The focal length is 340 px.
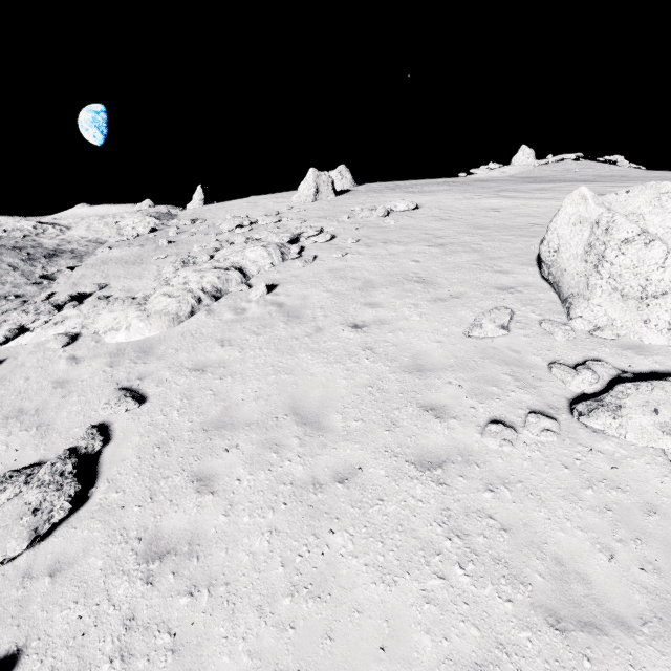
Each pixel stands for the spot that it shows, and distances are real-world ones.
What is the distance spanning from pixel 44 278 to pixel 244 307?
1243 cm

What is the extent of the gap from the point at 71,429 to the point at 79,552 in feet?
10.1

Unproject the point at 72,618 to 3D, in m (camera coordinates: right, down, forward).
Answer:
(-3.31, 3.56, 4.23)

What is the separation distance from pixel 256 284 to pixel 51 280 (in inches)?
450

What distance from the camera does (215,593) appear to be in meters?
4.23

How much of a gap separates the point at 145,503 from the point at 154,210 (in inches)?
1411

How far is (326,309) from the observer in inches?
385

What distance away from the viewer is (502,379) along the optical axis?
648 centimetres

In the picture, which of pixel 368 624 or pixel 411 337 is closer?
pixel 368 624

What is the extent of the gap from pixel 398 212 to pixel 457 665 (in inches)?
726

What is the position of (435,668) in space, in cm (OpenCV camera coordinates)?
(102, 339, 341)

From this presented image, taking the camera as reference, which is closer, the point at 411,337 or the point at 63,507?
the point at 63,507

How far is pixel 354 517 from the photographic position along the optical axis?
15.5 ft

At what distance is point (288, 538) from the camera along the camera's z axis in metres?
4.64

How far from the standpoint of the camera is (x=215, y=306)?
36.4ft

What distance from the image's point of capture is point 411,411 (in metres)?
6.15

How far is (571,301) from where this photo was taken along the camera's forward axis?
7.62m

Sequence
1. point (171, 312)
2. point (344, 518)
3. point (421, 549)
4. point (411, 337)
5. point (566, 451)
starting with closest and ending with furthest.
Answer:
1. point (421, 549)
2. point (344, 518)
3. point (566, 451)
4. point (411, 337)
5. point (171, 312)

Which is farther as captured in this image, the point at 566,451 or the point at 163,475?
the point at 163,475

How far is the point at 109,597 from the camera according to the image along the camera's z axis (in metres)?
4.36

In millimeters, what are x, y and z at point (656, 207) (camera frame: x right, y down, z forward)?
(8478, -3388, 8852)

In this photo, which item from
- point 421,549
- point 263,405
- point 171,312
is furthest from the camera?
point 171,312

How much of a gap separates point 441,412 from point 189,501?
446 centimetres
